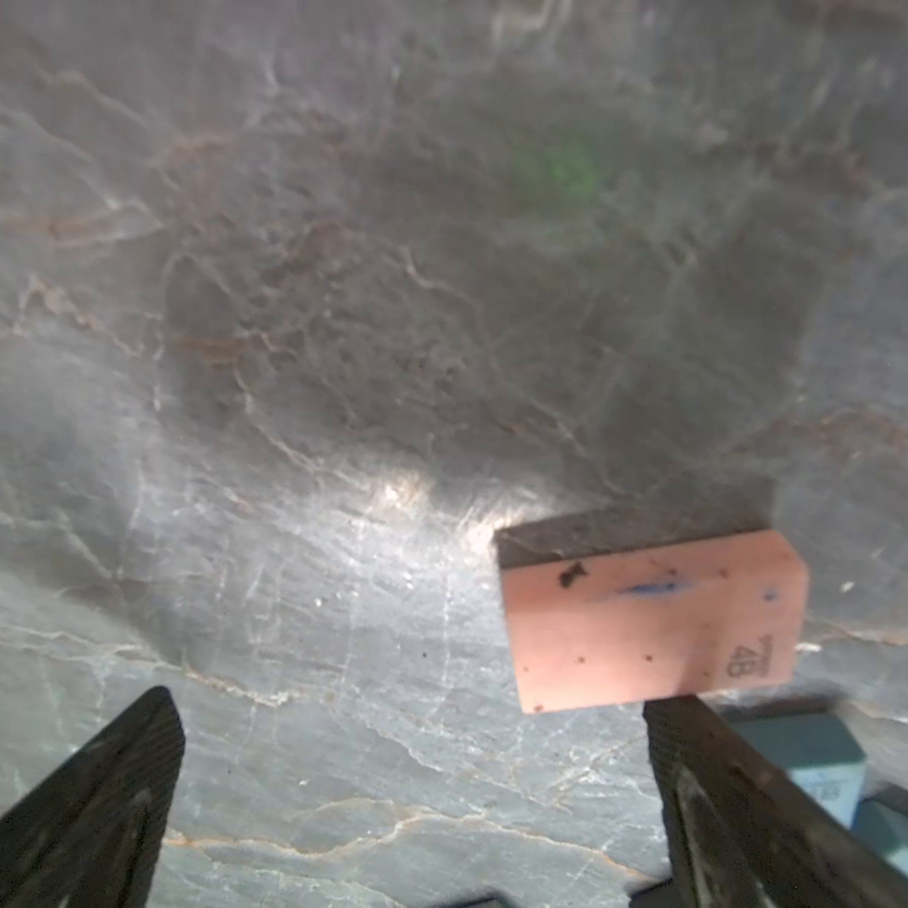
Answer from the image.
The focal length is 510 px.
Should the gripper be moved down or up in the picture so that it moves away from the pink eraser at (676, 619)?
down

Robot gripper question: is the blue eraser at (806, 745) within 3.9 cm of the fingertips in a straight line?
no

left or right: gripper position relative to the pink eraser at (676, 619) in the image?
left

